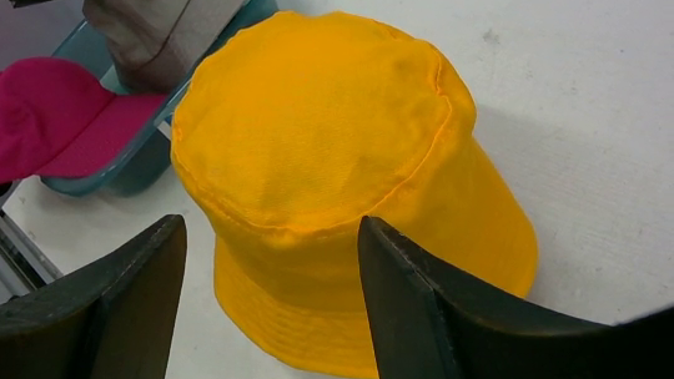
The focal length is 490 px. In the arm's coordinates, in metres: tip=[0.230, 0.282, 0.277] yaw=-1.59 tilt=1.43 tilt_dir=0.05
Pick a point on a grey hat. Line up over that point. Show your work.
Grey hat: pixel (159, 15)
Spot straight below the gripper: (434, 355)
Offset right in the picture ≈ -0.204 m
Offset up in the picture ≈ 0.332 m
Picture right, in the arm's axes = (cos(yaw), sin(yaw)) = (cos(-1.59), sin(-1.59)) = (-0.019, -1.000)
Picture up, in the arm's axes = (-sin(yaw), cos(yaw)) = (1.000, -0.019)
Move = offset right × picture right + offset up × picture up = -0.204 × (-0.019, -1.000) + 0.332 × (1.000, -0.019) = (0.336, 0.198) m
New position = tip + move = (0.230, 0.282) + (0.336, 0.198) = (0.566, 0.480) m
Length of the move = √(0.336² + 0.198²) = 0.390 m
Already lined up (within 0.02 m)? 0.390 ≥ 0.02, so no
